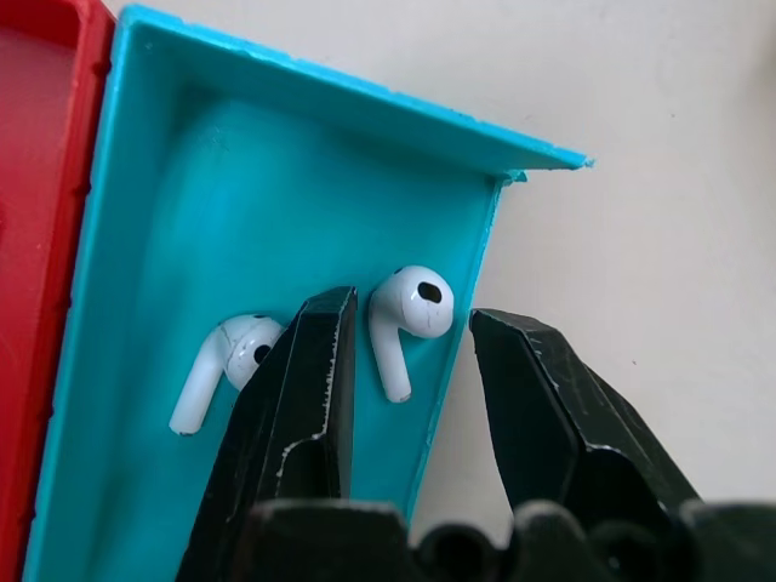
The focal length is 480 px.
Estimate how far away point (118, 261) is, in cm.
7.9
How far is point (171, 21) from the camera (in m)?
0.06
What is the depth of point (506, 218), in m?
0.11
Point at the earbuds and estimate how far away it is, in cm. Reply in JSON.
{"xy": [411, 302], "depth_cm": 9.3}
